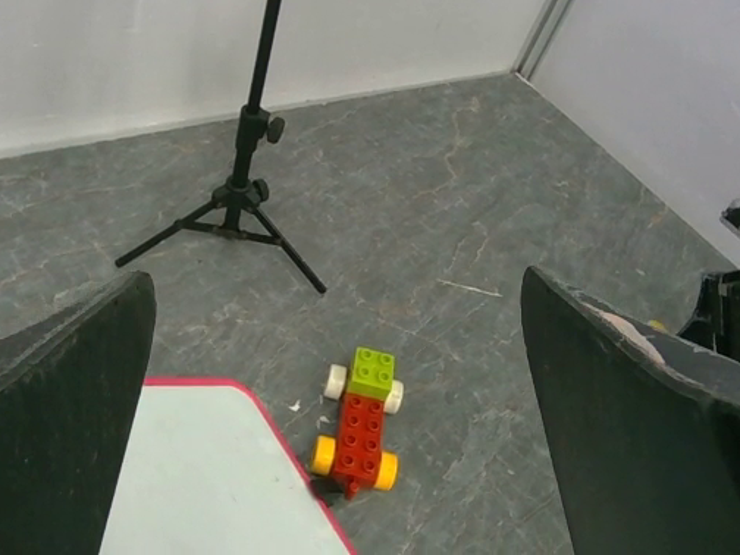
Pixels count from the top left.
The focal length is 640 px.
How far are the fingers' ends from the green block in centimetres? Answer in a sentence. From the end effector fingertips to the green block it is 35.8 cm.
